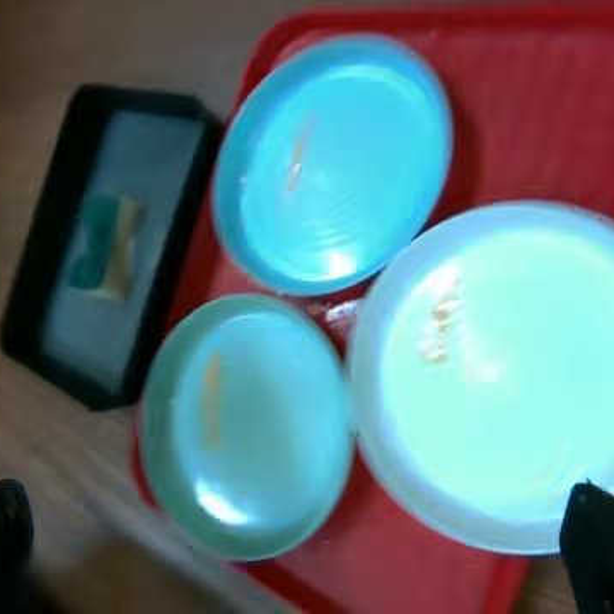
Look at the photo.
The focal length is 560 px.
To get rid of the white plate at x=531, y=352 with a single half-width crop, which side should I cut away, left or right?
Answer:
right
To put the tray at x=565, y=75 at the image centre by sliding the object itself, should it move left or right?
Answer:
left
